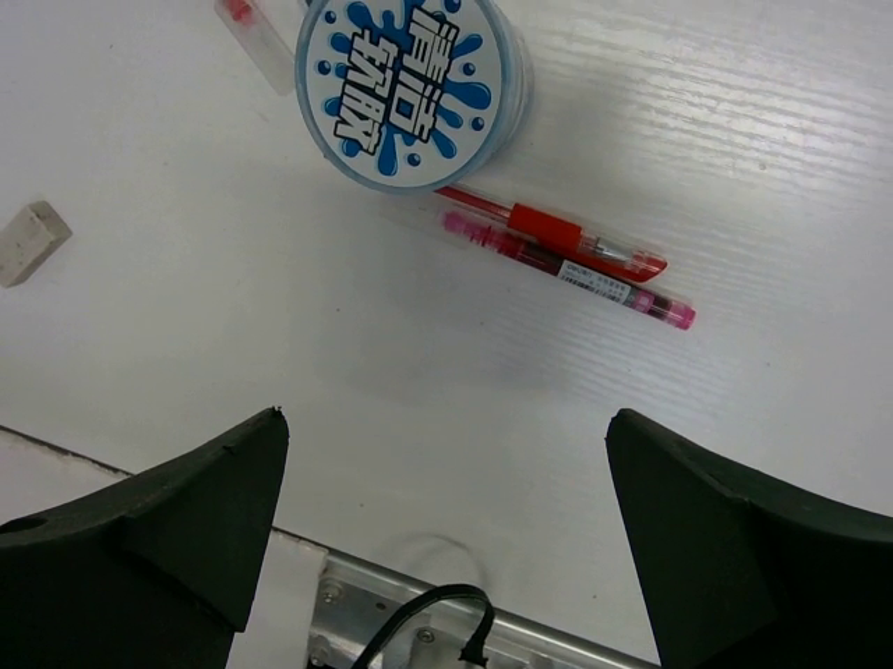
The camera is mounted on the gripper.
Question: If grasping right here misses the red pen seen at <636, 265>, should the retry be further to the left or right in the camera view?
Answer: right

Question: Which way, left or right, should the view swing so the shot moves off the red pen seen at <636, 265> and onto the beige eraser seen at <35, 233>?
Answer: left

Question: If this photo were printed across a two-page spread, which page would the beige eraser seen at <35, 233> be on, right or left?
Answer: left

